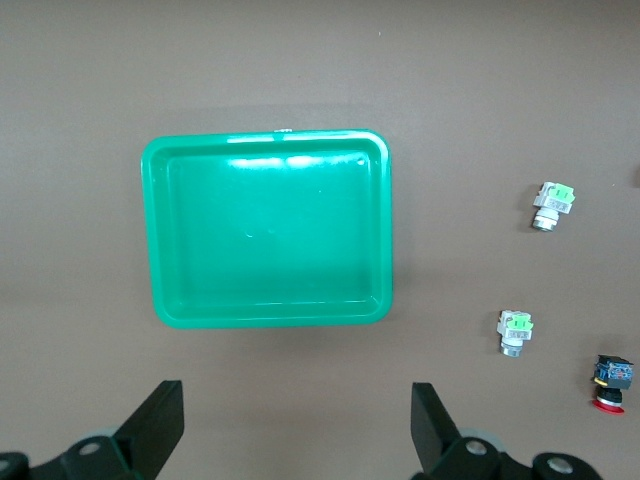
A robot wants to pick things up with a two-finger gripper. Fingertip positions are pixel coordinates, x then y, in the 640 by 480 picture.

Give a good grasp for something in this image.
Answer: [[525, 198], [566, 214]]

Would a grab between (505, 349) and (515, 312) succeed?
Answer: No

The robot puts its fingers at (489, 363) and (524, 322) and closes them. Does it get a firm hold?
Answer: No

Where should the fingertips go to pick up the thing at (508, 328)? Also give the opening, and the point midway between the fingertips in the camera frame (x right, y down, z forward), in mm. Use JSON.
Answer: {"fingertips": [[493, 350], [529, 309]], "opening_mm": 80, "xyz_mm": [275, 125, 564]}

